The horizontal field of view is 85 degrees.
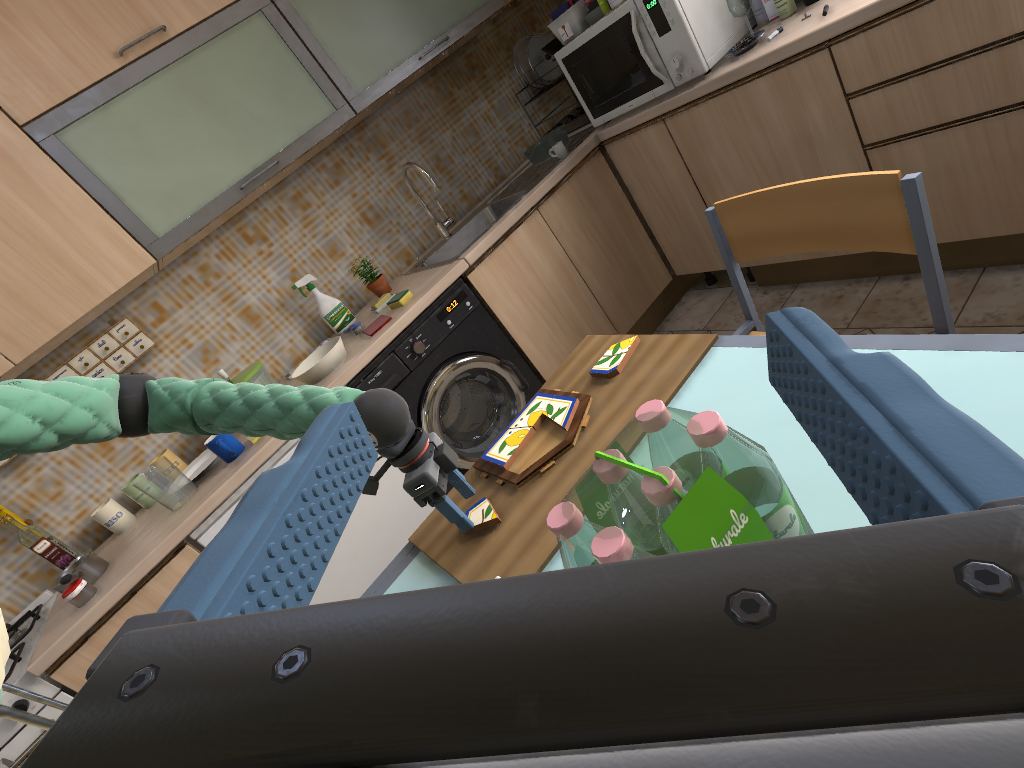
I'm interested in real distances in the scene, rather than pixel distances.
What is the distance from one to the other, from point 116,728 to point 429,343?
1962 mm

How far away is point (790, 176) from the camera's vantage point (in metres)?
1.894

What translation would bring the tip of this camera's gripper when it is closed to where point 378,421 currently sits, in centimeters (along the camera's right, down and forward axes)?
(-19.6, 5.0, 61.8)

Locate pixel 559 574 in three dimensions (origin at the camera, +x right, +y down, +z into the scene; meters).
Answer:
(0.006, 0.022, 0.065)

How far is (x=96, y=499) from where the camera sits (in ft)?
6.684

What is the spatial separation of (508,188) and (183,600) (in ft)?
8.794

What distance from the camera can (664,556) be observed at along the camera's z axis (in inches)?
2.48

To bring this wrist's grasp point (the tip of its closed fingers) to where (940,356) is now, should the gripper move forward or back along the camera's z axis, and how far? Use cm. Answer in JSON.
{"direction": "forward", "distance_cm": 47.8}

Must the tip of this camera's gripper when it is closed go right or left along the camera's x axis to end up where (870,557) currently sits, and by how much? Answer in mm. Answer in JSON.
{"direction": "right", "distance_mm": 25}

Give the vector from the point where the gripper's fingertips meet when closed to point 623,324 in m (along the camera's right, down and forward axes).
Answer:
(0.485, -0.267, 2.325)

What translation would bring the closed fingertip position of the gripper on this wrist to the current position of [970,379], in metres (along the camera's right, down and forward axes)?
(0.473, -0.007, 0.435)

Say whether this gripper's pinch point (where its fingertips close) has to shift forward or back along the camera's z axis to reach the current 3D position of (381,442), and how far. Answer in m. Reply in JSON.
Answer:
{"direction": "forward", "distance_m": 0.632}

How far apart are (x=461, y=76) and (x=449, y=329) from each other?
143.2 cm

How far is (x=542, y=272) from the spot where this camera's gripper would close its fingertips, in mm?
2127

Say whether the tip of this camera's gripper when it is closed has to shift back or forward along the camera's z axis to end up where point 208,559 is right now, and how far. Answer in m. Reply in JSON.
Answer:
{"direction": "back", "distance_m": 0.045}

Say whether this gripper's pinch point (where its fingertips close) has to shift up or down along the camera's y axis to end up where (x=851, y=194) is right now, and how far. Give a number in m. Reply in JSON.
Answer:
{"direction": "up", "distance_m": 0.362}

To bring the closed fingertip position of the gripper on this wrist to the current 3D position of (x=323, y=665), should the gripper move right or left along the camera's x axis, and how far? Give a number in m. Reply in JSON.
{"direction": "left", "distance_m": 0.032}

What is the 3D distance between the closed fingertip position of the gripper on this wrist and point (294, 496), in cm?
7.0

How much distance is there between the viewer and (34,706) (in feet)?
4.857

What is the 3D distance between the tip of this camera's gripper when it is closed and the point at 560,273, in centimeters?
218.0
